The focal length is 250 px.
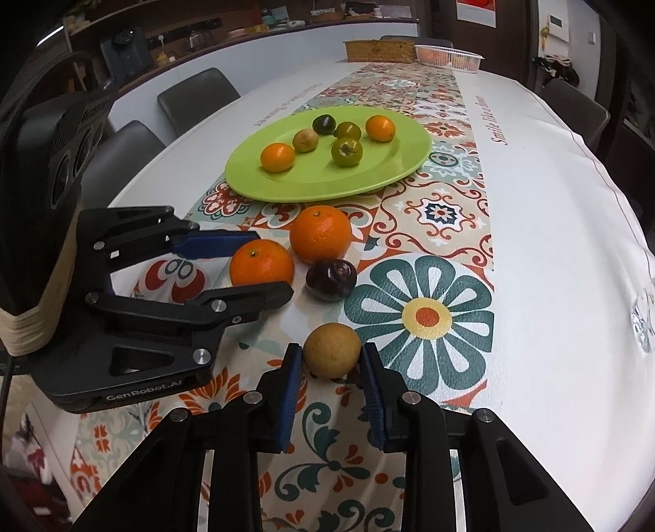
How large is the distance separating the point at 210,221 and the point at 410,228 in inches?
7.10

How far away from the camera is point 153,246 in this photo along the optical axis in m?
0.120

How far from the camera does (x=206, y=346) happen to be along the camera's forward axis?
92 millimetres

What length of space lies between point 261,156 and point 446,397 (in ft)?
0.824

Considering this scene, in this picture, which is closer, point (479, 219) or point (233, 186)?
point (479, 219)

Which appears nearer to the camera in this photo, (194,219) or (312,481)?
(312,481)

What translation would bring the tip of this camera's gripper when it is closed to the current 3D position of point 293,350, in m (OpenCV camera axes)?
(-0.018, -0.005, -0.018)

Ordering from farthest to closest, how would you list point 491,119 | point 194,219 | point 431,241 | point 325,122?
point 491,119 → point 325,122 → point 194,219 → point 431,241

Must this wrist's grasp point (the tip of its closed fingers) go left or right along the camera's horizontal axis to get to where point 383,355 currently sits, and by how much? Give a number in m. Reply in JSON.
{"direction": "right", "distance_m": 0.027}

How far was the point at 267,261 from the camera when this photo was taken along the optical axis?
0.454 ft

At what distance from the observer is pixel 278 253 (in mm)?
142

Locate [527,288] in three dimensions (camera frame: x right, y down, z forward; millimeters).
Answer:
(133, 5, 134)

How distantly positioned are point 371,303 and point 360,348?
1.54 inches

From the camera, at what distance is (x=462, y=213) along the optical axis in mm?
177

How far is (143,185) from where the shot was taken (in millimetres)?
330

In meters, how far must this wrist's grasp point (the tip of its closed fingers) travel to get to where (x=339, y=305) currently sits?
0.030

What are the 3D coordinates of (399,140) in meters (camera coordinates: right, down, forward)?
(0.071, -0.148, 0.228)

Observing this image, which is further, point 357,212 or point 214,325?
point 357,212

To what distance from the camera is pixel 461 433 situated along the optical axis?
2.46 inches

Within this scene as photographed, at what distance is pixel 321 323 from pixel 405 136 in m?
0.212

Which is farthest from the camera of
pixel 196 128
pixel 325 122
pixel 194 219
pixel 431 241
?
pixel 196 128

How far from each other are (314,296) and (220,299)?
6.2 cm

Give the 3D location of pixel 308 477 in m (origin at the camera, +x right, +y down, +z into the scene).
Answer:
(-0.011, 0.098, 0.098)

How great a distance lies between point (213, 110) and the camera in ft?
2.682

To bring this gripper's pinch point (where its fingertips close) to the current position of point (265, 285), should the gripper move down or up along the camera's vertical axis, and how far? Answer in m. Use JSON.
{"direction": "up", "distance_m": 0.035}

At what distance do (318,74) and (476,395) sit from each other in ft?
2.777

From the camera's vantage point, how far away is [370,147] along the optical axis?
237mm
